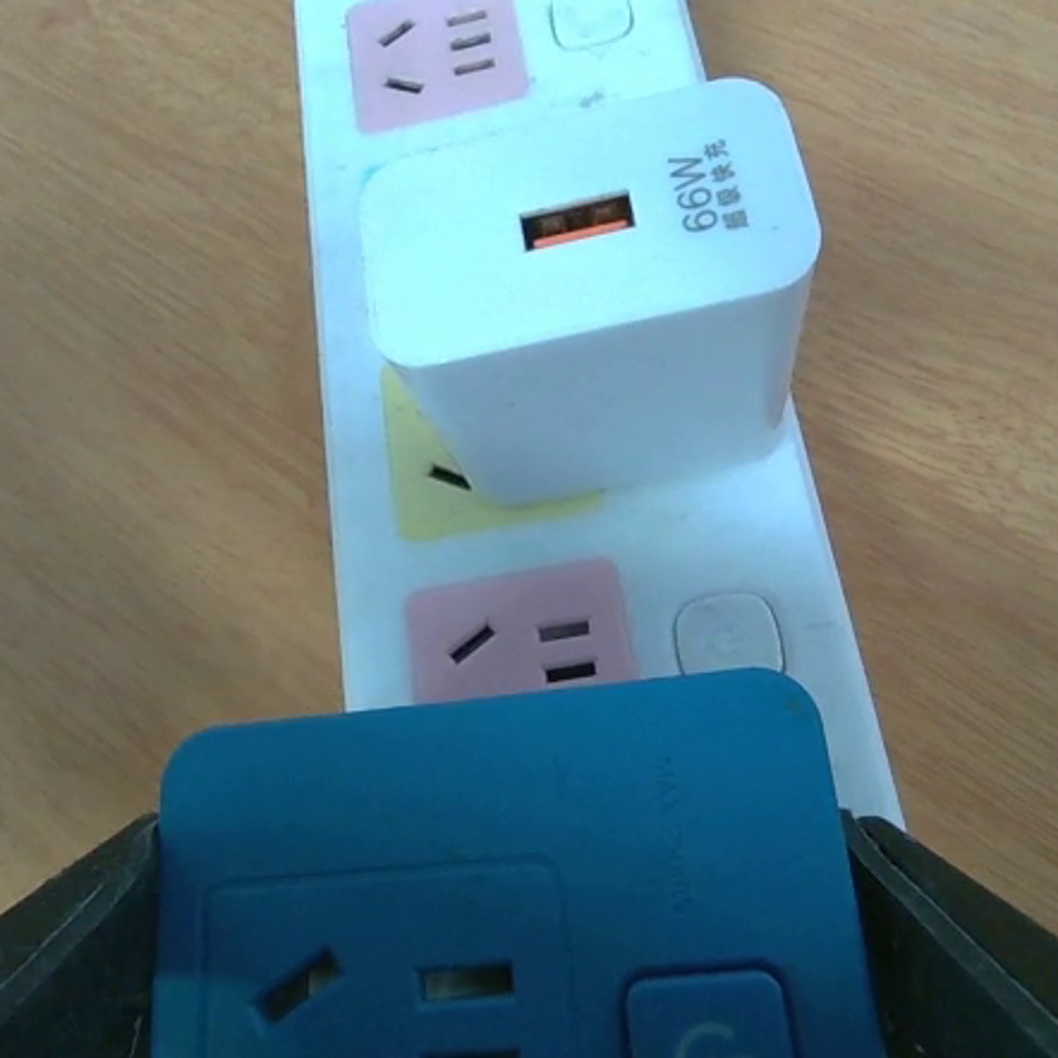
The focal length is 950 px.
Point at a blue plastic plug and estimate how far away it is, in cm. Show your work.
Location: (544, 901)
Endpoints: (161, 892), (853, 892)
Span in the image = 853 − 161 = 692 px
Real span ≈ 5.9 cm
Distance from the camera = focal length × real span / span in the image = 950 × 5.9 / 692 = 8.1 cm
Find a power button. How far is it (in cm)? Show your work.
Location: (709, 1032)
Endpoints: (630, 1053), (788, 1041)
Span in the image = √((788 − 630)² + (1053 − 1041)²) = 158 px
Real span ≈ 1.2 cm
Distance from the camera = focal length × real span / span in the image = 950 × 1.2 / 158 = 7.2 cm
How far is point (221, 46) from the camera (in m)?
0.235
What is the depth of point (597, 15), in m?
0.177
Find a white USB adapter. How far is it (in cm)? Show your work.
Location: (587, 288)
Endpoints: (376, 343), (815, 255)
Span in the image = √((815 − 376)² + (343 − 255)²) = 448 px
Real span ≈ 4.7 cm
Distance from the camera = focal length × real span / span in the image = 950 × 4.7 / 448 = 10.0 cm
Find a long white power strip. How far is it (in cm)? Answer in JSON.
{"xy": [714, 575], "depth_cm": 13.9}
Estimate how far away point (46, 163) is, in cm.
23.1
